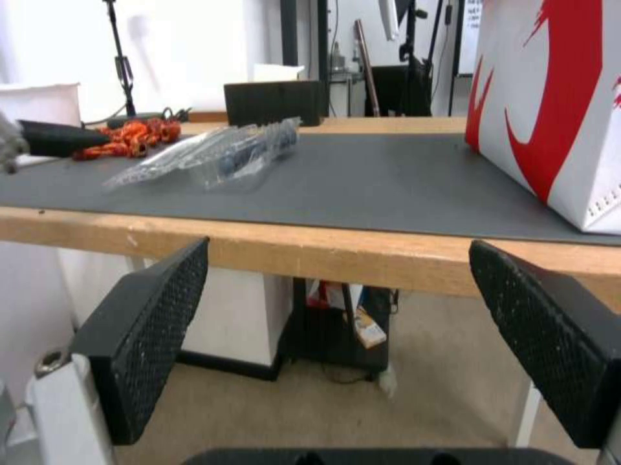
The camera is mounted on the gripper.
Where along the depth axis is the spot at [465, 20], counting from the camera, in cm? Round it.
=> 229
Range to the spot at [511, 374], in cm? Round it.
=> 118
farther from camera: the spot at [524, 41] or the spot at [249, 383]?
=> spot at [249, 383]
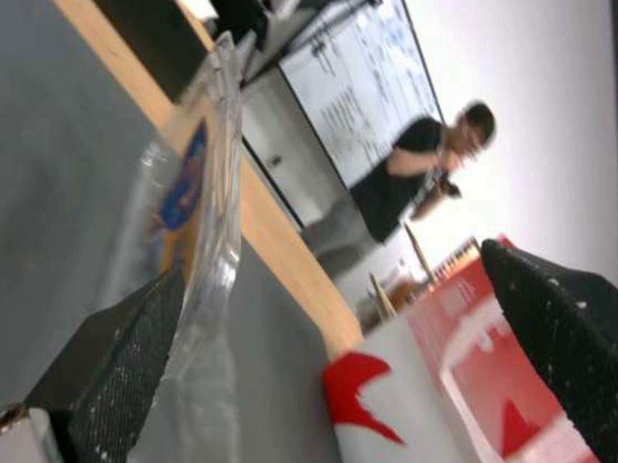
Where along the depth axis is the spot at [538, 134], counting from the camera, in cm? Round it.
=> 304
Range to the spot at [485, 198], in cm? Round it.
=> 322
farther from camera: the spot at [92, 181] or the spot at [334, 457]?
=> spot at [334, 457]
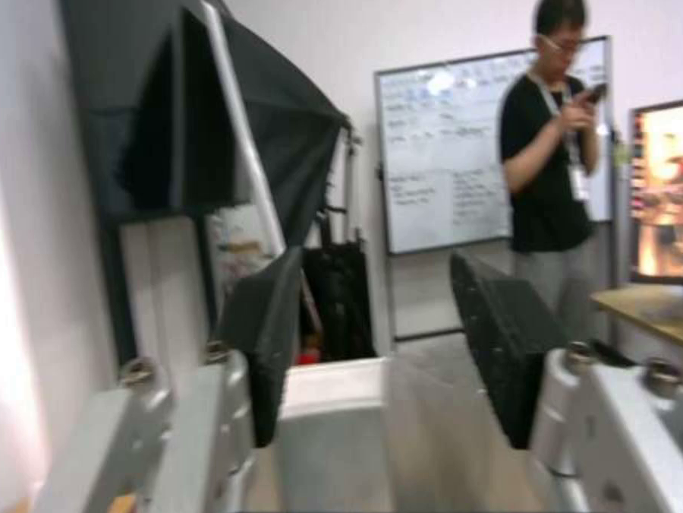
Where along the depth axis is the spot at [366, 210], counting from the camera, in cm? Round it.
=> 267
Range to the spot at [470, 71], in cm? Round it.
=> 242
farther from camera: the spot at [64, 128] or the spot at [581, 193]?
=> spot at [581, 193]
